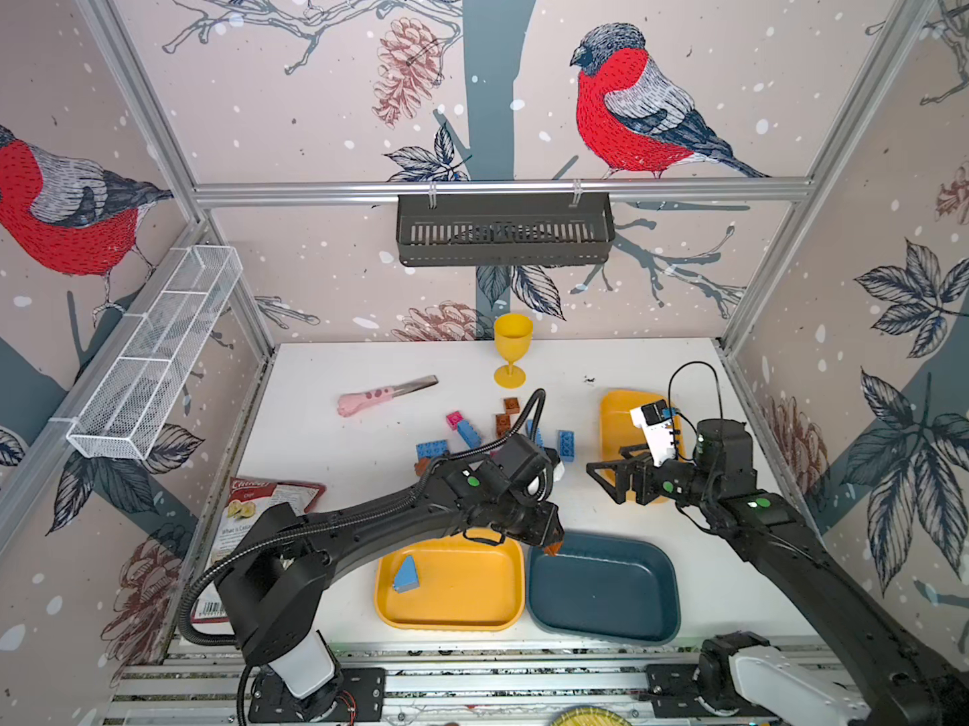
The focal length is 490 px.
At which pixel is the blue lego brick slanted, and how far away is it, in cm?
(406, 579), 84.4 cm
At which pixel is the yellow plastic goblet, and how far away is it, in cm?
(511, 376), 118.1 cm
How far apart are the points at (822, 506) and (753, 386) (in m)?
0.34
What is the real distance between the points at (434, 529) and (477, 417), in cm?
54.2
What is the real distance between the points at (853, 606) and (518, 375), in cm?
80.0
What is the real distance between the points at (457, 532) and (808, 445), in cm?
80.6
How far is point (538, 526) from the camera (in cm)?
70.4
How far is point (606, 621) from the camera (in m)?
0.81
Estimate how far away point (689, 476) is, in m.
0.68
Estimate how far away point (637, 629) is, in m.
0.80
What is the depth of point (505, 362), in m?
1.14
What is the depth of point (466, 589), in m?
0.85
